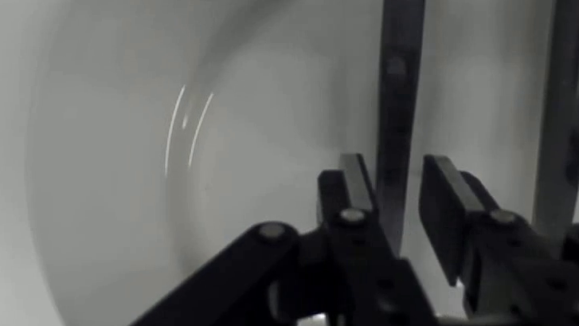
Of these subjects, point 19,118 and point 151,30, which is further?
point 19,118

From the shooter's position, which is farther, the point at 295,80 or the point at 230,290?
the point at 295,80

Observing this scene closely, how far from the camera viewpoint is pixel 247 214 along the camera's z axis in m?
0.187

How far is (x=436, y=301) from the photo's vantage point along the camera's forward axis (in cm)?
19.6

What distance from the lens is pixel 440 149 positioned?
0.582 feet

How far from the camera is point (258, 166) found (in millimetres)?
182

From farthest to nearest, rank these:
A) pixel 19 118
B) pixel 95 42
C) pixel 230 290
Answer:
1. pixel 19 118
2. pixel 95 42
3. pixel 230 290

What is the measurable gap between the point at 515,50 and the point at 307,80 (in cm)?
6.5

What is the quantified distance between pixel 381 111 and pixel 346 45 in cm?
2.3

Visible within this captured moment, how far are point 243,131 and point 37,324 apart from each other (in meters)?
0.112

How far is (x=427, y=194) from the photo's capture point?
0.164 meters

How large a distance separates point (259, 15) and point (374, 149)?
0.057m

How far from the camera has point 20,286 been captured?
206 mm

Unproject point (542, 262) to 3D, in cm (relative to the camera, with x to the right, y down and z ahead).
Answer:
(4.7, 1.8, 10.4)

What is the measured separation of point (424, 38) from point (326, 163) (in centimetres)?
5.0

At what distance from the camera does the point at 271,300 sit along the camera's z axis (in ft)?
0.362

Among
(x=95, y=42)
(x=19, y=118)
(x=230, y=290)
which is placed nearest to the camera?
(x=230, y=290)

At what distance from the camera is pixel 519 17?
0.536ft

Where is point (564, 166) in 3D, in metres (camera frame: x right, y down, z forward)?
(0.085, 0.001, 0.169)

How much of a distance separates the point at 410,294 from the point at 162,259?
11.6 centimetres

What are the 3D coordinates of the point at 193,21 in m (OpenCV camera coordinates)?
(-0.029, -0.043, 0.163)

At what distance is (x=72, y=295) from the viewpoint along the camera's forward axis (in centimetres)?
18.6
